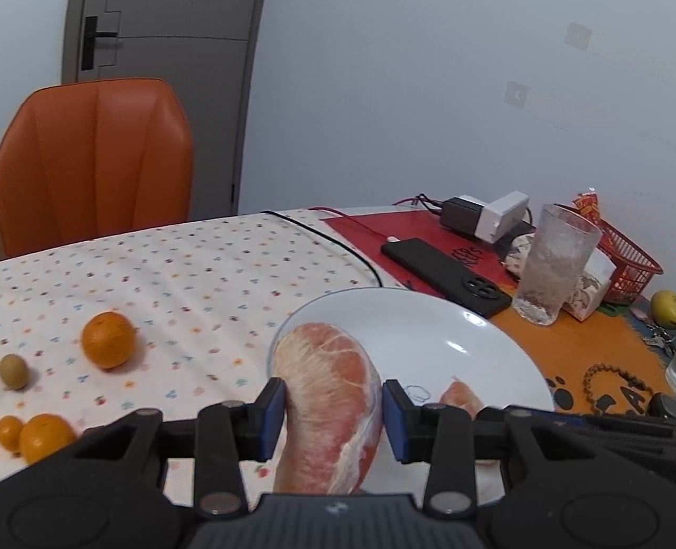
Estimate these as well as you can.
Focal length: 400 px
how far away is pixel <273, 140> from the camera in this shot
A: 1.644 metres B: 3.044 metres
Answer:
A
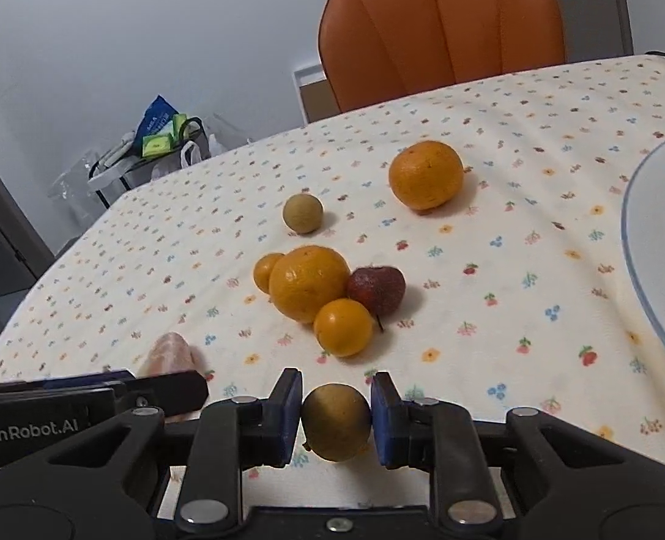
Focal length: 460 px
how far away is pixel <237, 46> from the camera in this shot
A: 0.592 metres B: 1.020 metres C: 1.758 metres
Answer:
C
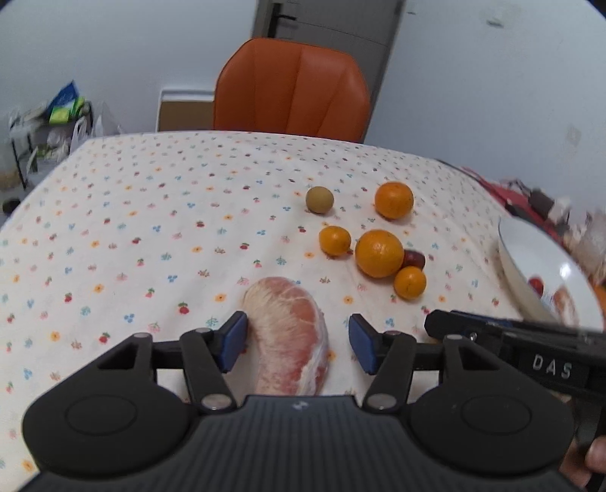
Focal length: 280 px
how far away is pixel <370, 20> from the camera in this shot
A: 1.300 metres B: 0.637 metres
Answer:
A
